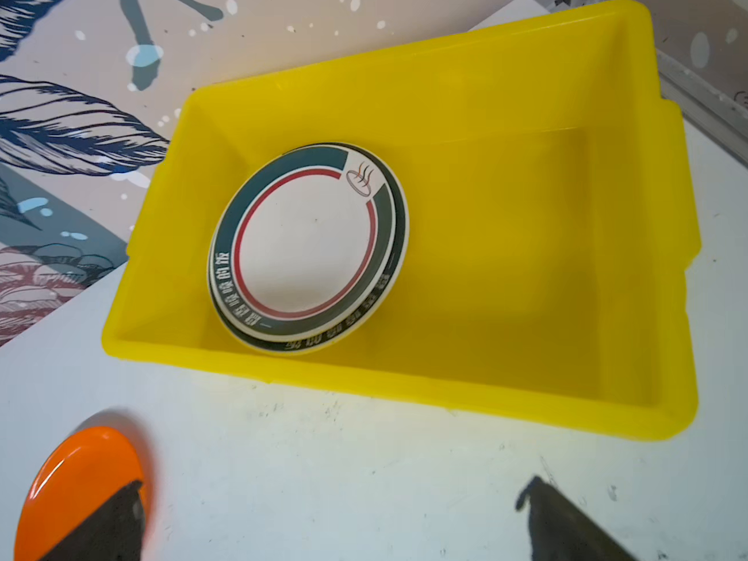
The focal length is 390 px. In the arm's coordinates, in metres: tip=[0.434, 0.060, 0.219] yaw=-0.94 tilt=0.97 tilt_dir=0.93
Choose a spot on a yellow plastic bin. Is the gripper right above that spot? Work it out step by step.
Yellow plastic bin: pixel (384, 381)
Spot straight below the gripper: (452, 491)
Offset right in the picture ≈ -0.017 m
Offset up in the picture ≈ 0.051 m
Picture right, in the arm's axes = (cos(yaw), sin(yaw)) = (cos(-0.94), sin(-0.94)) = (0.590, -0.808)
Picture up, in the arm's axes = (-sin(yaw), cos(yaw)) = (0.808, 0.590)
Move = offset right * picture right + offset up * picture up = -0.017 * (0.590, -0.808) + 0.051 * (0.808, 0.590) = (0.031, 0.044) m
Goal = tip + move = (0.434, 0.060) + (0.031, 0.044) = (0.465, 0.104) m
Length of the move = sqrt(0.031^2 + 0.044^2) = 0.054 m
Lined up (within 0.02 m)? 0.054 >= 0.02, so no
